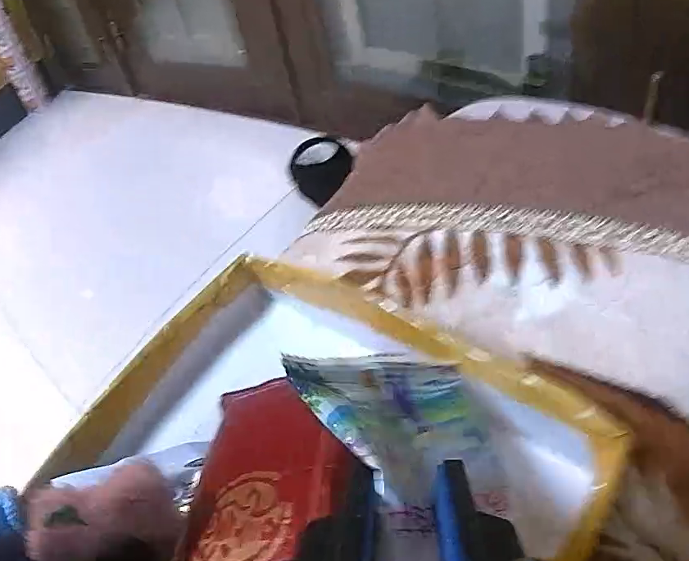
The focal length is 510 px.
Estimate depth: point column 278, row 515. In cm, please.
12.9 cm
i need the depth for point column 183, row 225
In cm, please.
106.1 cm
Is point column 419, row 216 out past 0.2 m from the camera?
Yes
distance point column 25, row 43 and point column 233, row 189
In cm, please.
162.3 cm
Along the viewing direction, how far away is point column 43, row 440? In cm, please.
76.8 cm
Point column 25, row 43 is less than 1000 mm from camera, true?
No
